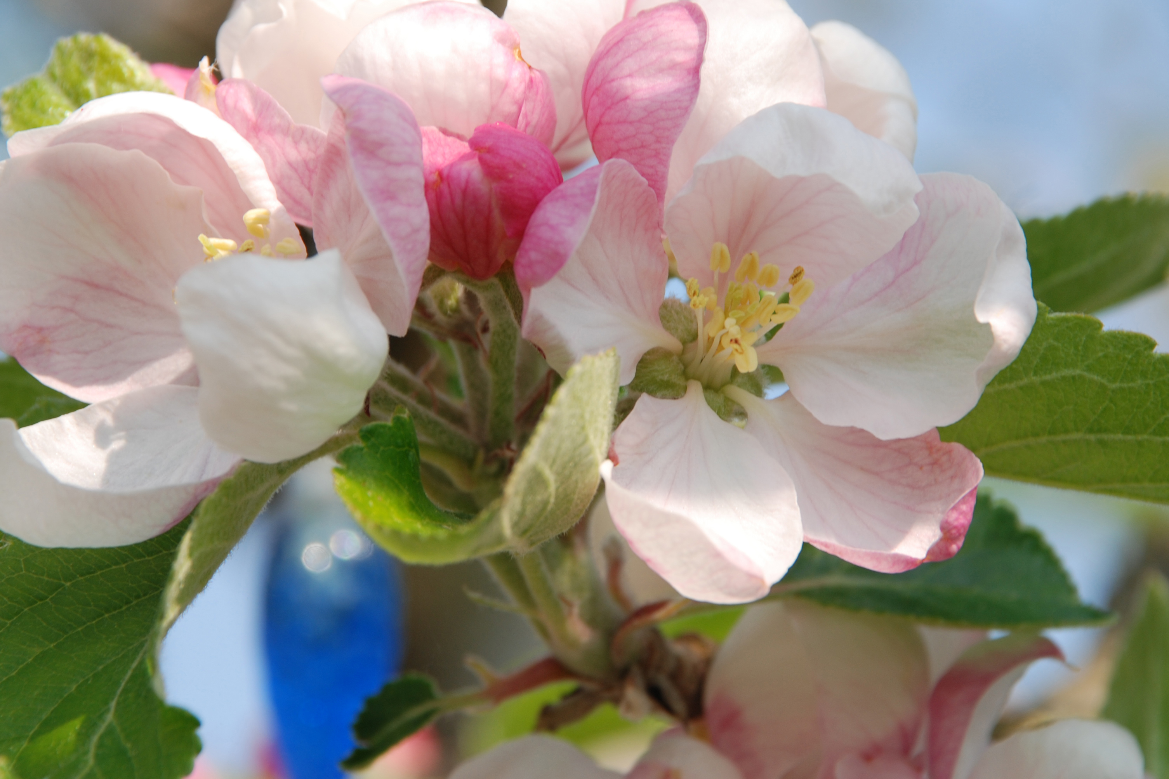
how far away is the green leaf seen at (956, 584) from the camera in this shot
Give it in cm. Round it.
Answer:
16 cm or so.
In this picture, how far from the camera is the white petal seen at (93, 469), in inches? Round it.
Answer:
Around 5 in.
